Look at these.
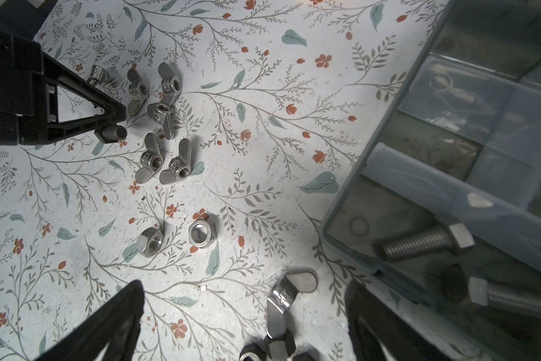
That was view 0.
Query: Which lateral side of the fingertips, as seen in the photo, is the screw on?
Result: right
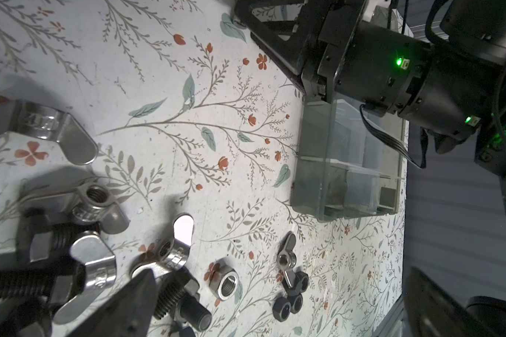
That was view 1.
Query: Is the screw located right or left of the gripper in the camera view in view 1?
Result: left
